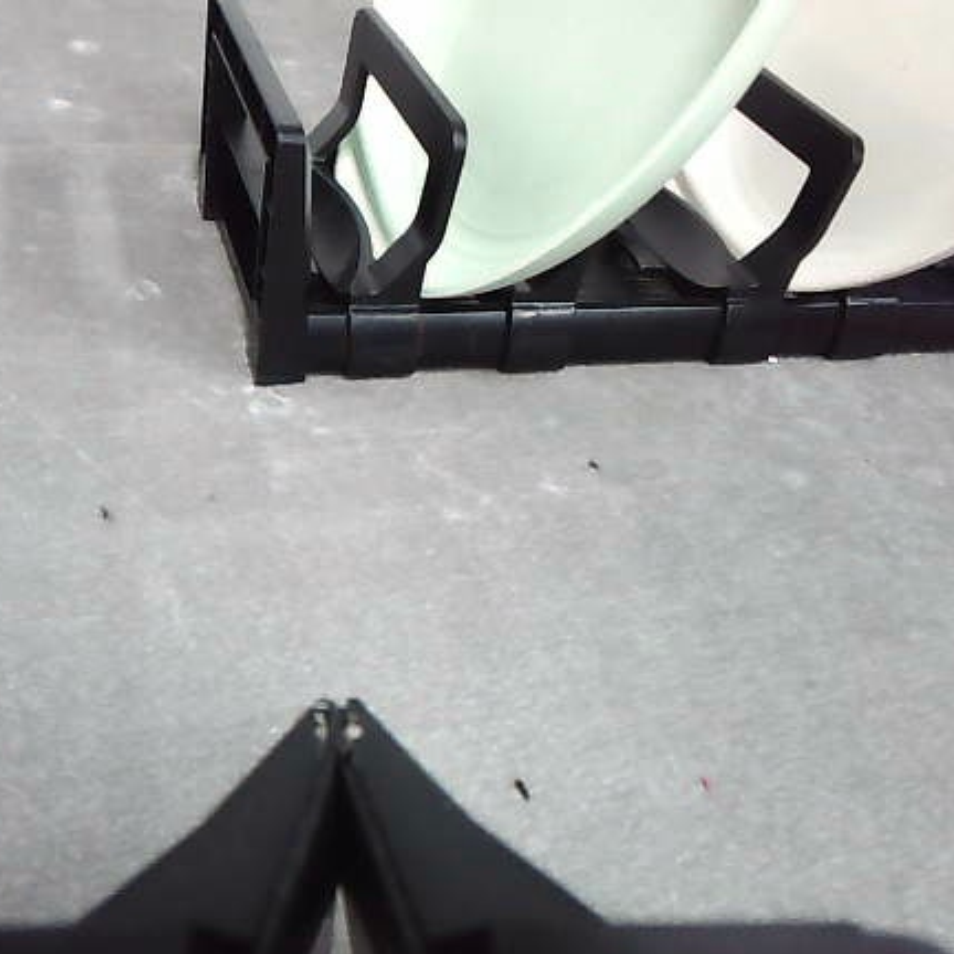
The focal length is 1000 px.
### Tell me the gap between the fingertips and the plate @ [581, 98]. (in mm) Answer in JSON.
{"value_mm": 248}

